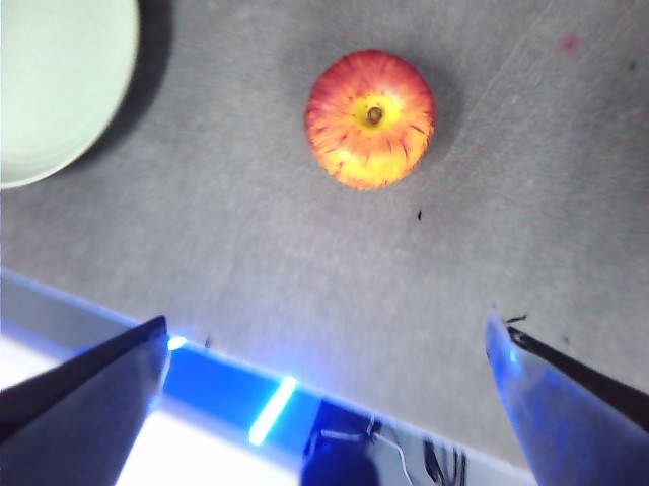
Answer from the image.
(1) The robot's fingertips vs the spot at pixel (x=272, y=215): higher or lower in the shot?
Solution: Lower.
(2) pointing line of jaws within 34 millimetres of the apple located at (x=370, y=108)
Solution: No.
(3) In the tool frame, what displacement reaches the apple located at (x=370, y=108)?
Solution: 19 millimetres to the right, 52 millimetres up, 123 millimetres forward.
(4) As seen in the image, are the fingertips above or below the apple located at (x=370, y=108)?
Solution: Below.
